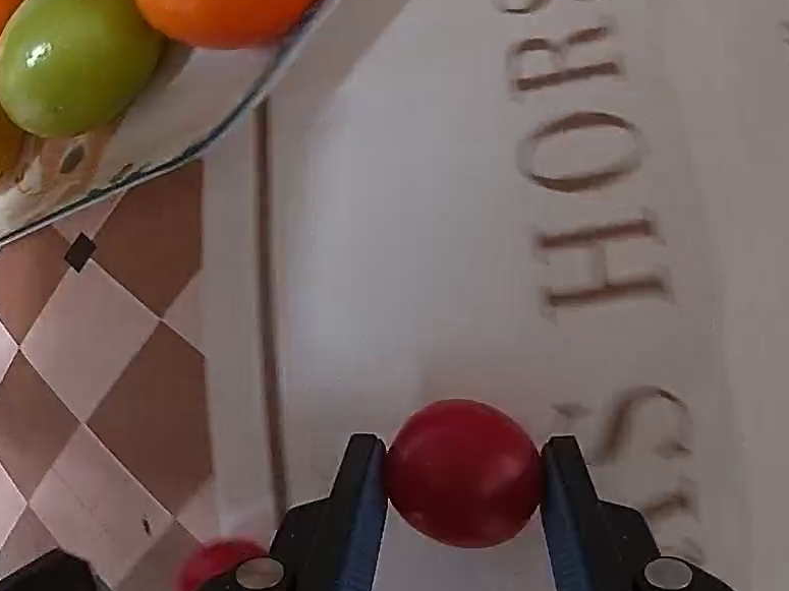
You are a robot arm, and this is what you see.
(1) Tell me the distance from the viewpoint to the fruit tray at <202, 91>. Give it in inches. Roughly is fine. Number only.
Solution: 7
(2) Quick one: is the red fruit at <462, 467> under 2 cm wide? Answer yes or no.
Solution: no
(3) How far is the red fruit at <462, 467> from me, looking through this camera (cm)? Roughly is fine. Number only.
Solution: 11
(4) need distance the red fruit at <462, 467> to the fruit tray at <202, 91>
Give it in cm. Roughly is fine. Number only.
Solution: 14
